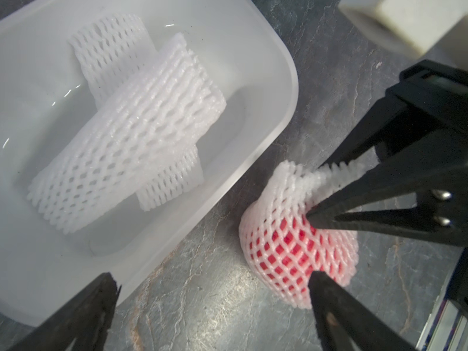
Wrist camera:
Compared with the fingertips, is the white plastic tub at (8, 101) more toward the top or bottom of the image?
The white plastic tub at (8, 101) is nearer the top of the image than the fingertips.

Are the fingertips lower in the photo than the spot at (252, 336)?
No.

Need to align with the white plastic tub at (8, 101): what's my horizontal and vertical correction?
Move 5.9 in left and 2.6 in up.

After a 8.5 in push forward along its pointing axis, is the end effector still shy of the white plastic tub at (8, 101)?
No

